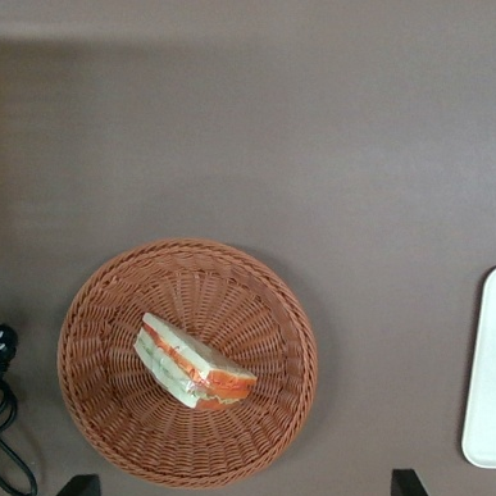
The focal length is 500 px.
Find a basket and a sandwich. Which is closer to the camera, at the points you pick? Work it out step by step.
Basket: at (109, 424), depth ≈ 59.2 cm
Sandwich: at (194, 365), depth ≈ 50.4 cm
Comparison: 50.4 < 59.2
Closer: sandwich
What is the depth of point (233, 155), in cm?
57.7
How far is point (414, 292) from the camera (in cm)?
60.9
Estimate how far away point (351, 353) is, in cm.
62.2
